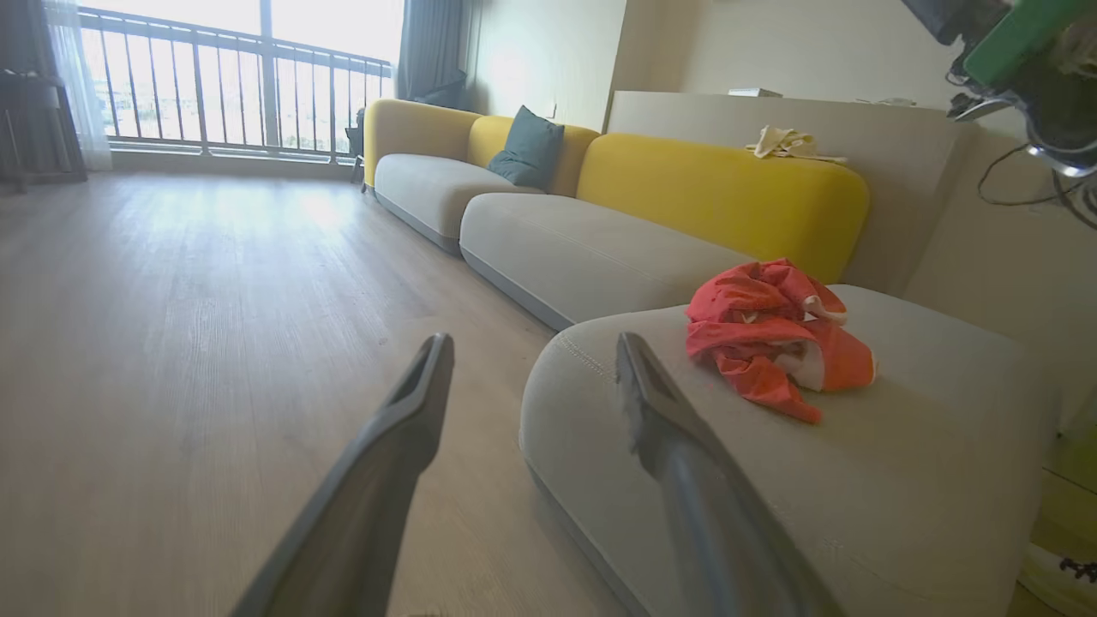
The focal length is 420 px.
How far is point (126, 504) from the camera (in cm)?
60.3
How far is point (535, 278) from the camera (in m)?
1.297
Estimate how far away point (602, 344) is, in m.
0.606
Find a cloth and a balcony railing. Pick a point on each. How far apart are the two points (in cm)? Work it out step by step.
Cloth: pixel (764, 311), depth ≈ 52.9 cm
Balcony railing: pixel (203, 86), depth ≈ 255.1 cm
Offset across the image ≈ 277.3 cm
Depth offset = 255.1 − 52.9 = 202.2 cm
Distance = √(offset across the image² + depth offset²) = √(277.3² + 202.2²) = 343.2 cm
